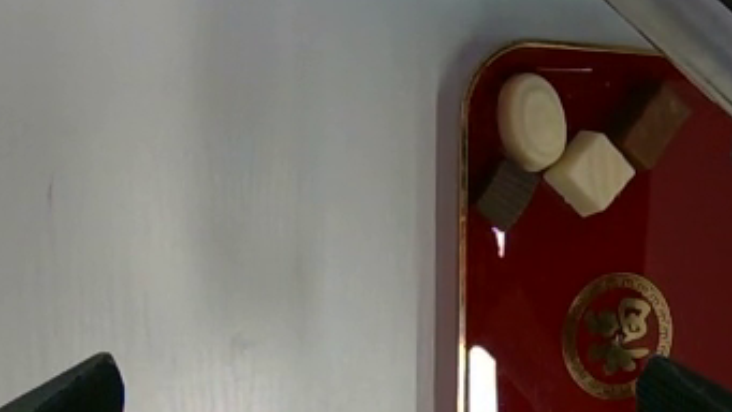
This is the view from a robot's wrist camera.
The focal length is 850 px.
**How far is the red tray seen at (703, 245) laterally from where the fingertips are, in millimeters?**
Right 140 millimetres

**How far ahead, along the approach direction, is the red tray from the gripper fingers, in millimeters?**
167 millimetres

